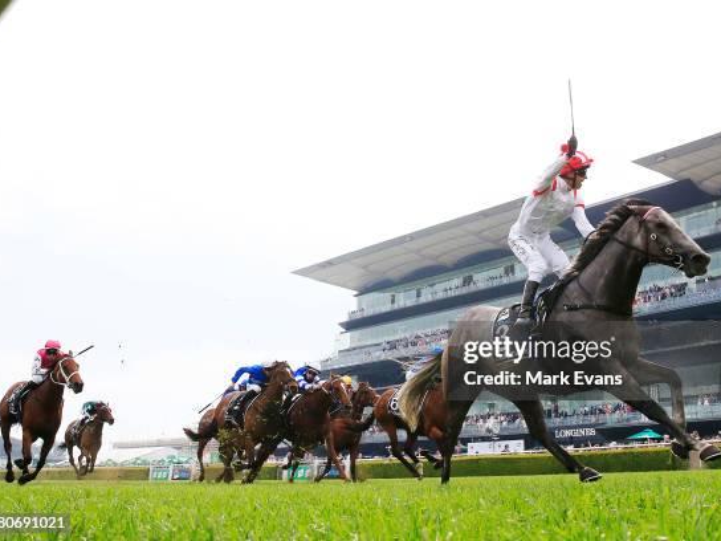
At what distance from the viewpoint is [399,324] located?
6850cm

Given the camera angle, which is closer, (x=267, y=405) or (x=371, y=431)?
(x=267, y=405)

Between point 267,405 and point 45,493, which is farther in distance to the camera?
point 267,405

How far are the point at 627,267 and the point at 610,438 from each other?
39.3 meters

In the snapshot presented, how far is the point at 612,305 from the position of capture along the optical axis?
6.42 metres

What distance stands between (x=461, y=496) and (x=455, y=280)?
199 feet

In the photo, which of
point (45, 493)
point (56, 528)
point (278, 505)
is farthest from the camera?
point (45, 493)

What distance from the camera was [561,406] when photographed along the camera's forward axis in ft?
148

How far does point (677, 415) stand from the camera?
5888mm

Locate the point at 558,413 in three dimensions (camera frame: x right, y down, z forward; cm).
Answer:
(1235, 888, 4404)

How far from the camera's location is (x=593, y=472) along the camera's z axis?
6419mm

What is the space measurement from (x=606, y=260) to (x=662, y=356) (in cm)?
4174

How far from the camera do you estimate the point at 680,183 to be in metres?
47.0

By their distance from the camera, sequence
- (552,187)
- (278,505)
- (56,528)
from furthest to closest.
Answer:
(552,187)
(278,505)
(56,528)

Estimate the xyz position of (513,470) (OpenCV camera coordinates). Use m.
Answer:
(5.22, 6.80, 24.12)

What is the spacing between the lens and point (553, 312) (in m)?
6.88

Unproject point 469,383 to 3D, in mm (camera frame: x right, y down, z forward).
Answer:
(1245, 1290, 8062)

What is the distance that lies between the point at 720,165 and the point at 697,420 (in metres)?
16.7

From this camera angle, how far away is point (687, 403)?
1544 inches

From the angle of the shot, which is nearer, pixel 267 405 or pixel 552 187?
pixel 552 187

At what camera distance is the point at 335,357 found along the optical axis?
72.2 metres

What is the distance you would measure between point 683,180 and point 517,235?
1719 inches

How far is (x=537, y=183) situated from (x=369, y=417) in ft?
31.2
